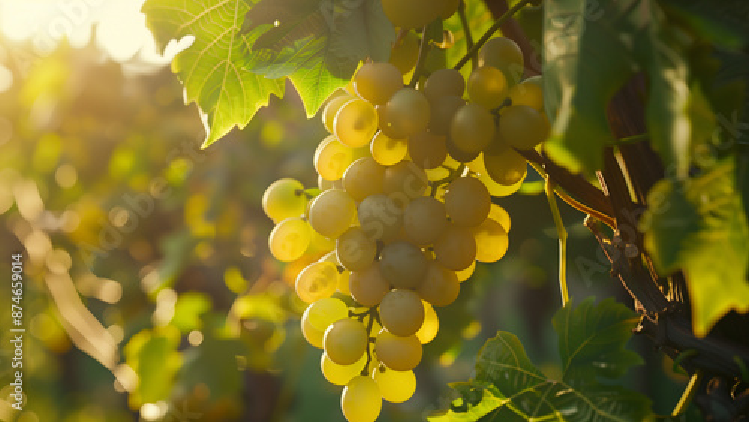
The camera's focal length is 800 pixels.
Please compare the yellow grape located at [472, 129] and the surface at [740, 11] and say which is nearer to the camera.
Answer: the surface at [740, 11]
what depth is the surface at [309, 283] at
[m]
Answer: 0.344 m
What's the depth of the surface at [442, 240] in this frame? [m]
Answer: 0.323 m
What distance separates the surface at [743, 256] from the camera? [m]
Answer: 0.238 m
